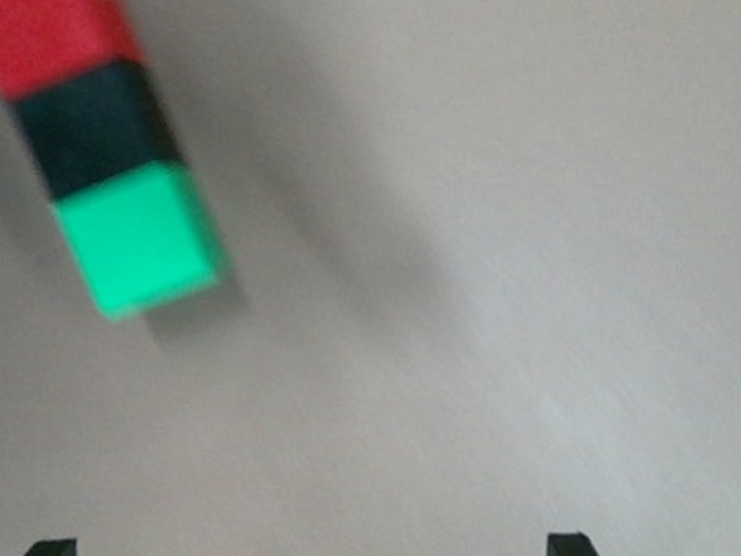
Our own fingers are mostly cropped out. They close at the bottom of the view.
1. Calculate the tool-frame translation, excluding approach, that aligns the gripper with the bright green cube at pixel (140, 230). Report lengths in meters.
0.055 left / 0.060 up
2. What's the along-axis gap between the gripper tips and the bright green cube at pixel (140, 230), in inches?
3.0
